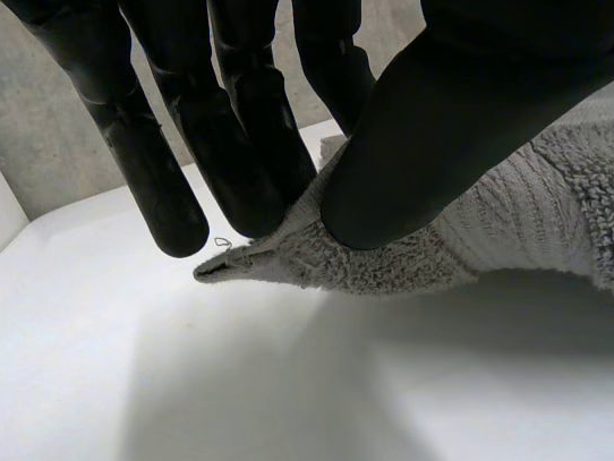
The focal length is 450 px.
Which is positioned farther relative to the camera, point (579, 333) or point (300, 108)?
point (300, 108)

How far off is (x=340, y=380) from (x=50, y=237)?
430mm

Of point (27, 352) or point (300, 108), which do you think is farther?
point (300, 108)

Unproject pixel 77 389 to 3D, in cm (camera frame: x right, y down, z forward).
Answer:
(-10.9, 7.5, 20.8)

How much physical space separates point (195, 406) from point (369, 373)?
7.1 cm

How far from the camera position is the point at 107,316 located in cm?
26.9

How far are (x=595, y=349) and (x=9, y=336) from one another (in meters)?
0.320

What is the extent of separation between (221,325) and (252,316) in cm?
1.6

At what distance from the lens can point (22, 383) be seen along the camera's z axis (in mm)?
226

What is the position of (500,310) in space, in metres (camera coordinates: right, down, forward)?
(0.079, 0.033, 0.181)

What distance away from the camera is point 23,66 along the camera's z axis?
0.558 m

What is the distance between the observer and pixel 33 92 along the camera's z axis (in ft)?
1.869

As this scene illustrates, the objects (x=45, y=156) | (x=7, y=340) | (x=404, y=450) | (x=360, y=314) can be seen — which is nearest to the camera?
(x=404, y=450)

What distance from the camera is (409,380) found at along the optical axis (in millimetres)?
159

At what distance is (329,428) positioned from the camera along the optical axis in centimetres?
14.9

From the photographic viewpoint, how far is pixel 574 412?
0.428ft

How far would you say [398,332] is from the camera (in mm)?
185

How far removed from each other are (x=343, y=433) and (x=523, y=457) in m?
0.054

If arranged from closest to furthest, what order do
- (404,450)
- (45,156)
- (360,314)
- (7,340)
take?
(404,450) → (360,314) → (7,340) → (45,156)

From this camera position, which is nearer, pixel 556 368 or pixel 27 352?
pixel 556 368

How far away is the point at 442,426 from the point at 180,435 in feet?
0.310

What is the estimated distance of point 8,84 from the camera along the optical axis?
0.560m

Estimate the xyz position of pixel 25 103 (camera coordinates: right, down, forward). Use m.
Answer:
(-0.362, -0.163, 0.572)
